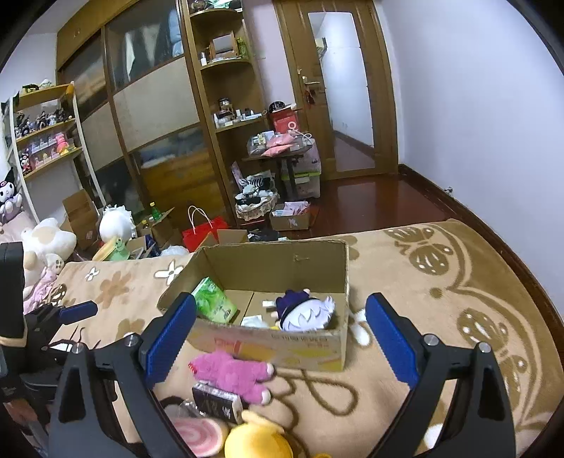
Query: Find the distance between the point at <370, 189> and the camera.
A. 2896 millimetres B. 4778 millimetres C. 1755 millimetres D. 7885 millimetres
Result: C
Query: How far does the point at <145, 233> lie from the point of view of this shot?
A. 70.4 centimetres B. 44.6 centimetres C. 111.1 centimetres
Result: C
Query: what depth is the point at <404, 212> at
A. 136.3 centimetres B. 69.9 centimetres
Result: A
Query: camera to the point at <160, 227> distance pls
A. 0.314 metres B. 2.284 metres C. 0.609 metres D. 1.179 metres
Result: D
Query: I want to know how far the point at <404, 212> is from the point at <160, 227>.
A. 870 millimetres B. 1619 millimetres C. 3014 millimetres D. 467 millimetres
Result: B
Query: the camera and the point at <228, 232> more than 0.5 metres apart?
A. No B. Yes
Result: B
